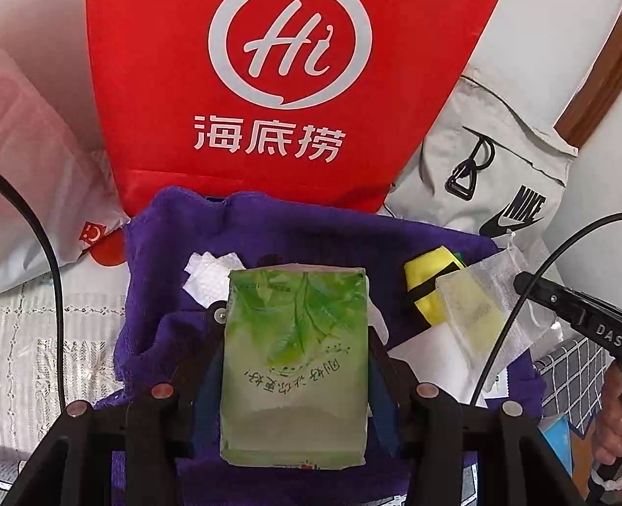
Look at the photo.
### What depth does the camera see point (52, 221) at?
14.5 centimeters

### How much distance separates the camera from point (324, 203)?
23.9 centimeters

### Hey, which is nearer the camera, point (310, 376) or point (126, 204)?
point (310, 376)

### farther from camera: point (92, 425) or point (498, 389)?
point (498, 389)

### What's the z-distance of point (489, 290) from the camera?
20.9 centimeters

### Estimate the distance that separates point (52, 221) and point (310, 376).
19.0 centimeters

